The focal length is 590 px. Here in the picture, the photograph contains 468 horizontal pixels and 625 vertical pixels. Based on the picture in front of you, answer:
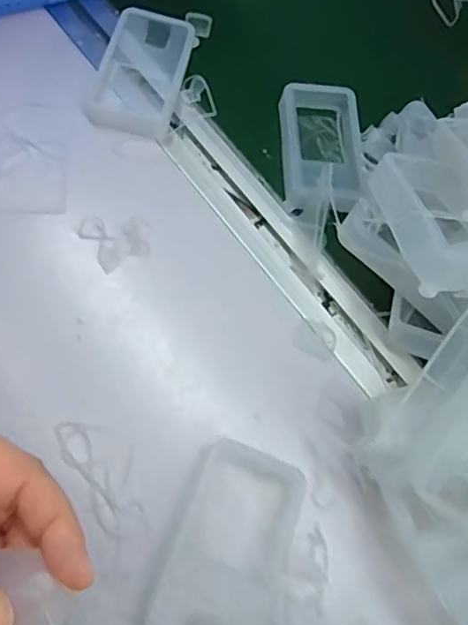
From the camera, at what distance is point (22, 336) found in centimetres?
33.1

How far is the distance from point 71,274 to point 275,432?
147 millimetres

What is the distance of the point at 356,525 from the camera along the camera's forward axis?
0.335 metres

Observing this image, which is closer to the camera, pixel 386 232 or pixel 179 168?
pixel 386 232

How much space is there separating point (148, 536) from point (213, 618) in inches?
1.92

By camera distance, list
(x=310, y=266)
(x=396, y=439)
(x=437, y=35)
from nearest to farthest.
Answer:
(x=396, y=439)
(x=310, y=266)
(x=437, y=35)

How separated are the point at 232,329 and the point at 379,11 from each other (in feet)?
3.052

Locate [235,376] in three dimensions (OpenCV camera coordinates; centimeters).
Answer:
(0.0, 3.5, 33.9)

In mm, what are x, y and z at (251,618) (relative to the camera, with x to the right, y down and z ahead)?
(7, 138, 288)

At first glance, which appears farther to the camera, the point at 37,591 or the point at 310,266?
the point at 310,266

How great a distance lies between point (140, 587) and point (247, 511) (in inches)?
2.45

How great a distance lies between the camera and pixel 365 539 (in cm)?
33.6

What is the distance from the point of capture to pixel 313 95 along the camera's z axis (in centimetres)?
41.3

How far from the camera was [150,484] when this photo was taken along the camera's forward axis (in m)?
0.318

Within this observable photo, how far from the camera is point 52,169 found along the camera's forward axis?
14.45 inches

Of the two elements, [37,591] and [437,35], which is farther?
[437,35]

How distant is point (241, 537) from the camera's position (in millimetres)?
304

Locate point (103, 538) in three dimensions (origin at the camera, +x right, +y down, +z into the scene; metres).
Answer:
(-0.065, 0.111, 0.306)

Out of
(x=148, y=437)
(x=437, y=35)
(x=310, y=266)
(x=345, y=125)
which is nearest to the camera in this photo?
(x=148, y=437)

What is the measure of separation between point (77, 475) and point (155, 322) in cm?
9.1

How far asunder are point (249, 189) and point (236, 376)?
13.2cm

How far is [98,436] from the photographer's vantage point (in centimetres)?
32.2

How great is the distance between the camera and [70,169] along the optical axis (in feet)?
1.208
